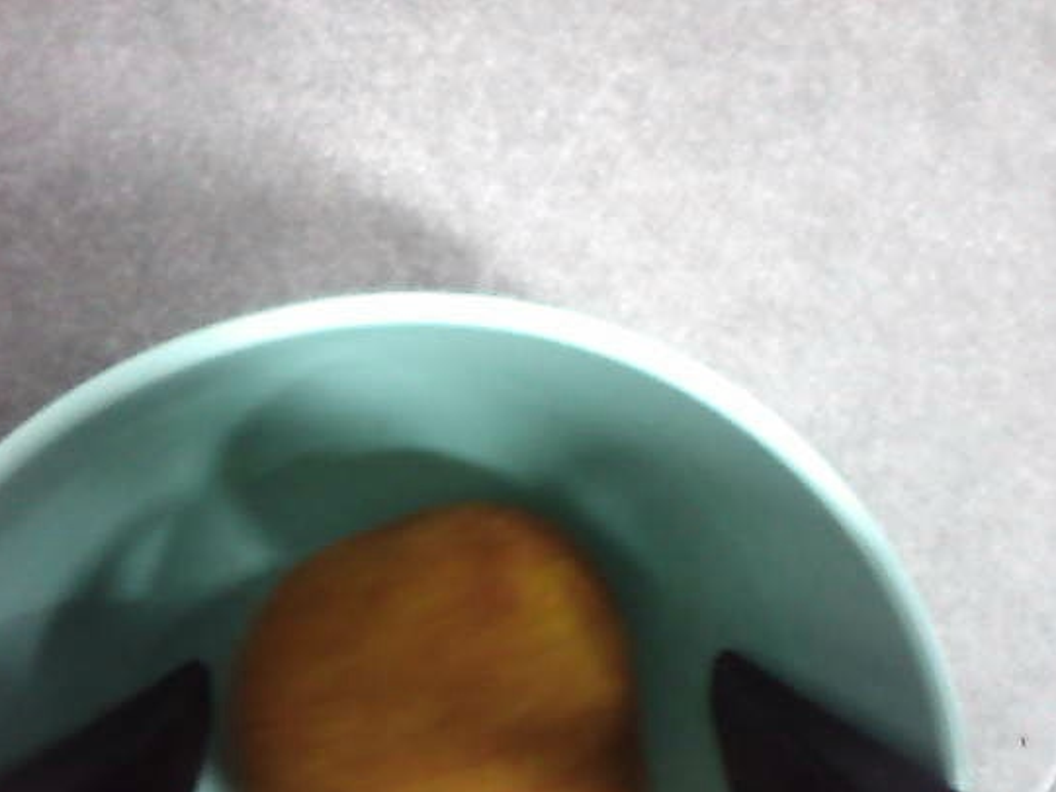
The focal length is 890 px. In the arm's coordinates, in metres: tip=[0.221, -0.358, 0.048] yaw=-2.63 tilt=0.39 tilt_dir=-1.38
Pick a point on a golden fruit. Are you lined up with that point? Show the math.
Golden fruit: at (446, 724)
Where the gripper would land: (471, 682)
Gap right in the image: about -0.006 m
Gap up in the image: about 0.000 m
Image right, in the arm's axes = (cos(yaw), sin(yaw)) = (cos(-2.63), sin(-2.63)) = (-0.872, -0.490)
Image up, in the arm's axes = (-sin(yaw), cos(yaw)) = (0.490, -0.872)
Move = gap right * image right + gap up * image up = -0.006 * (-0.872, -0.490) + 0.000 * (0.490, -0.872) = (0.005, 0.003) m
Target = tip + move = (0.221, -0.358) + (0.005, 0.003) = (0.226, -0.355) m
Length of the move = sqrt(0.005^2 + 0.003^2) = 0.006 m
Lined up (within 0.02 m)? 0.006 < 0.02, so yes
